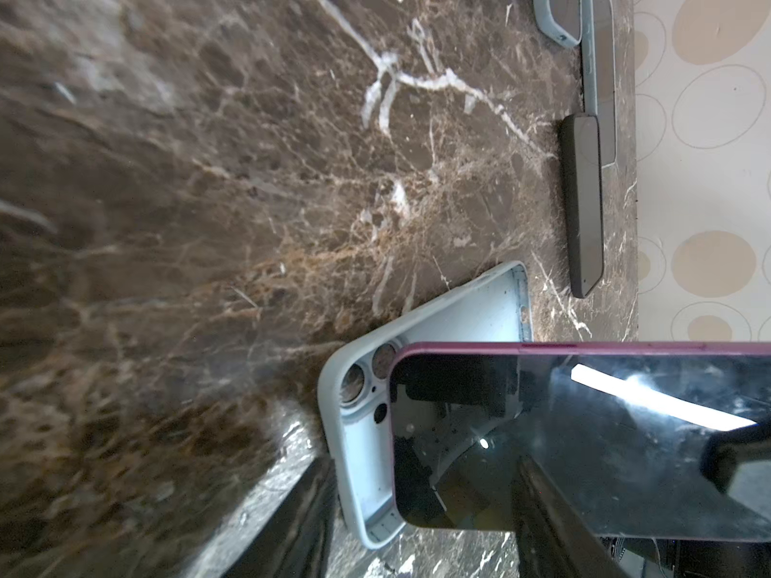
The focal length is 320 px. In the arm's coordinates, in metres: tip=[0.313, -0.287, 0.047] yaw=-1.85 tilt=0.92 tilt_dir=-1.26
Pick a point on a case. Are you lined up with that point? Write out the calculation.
Case: pixel (360, 450)
Where the gripper would land, going straight down: (347, 438)
Gap right in the image: about 0.006 m
Gap up in the image: about -0.006 m
Image right, in the arm's axes = (cos(yaw), sin(yaw)) = (cos(-1.85), sin(-1.85)) = (-0.276, -0.961)
Image up, in the arm's axes = (-sin(yaw), cos(yaw)) = (0.961, -0.276)
Move = gap right * image right + gap up * image up = 0.006 * (-0.276, -0.961) + (-0.006) * (0.961, -0.276) = (-0.007, -0.004) m
Goal = tip + move = (0.313, -0.287) + (-0.007, -0.004) = (0.306, -0.291) m
Distance to move = sqrt((-0.007)^2 + (-0.004)^2) = 0.008 m
Lined up (within 0.02 m)? 0.008 < 0.02, so yes
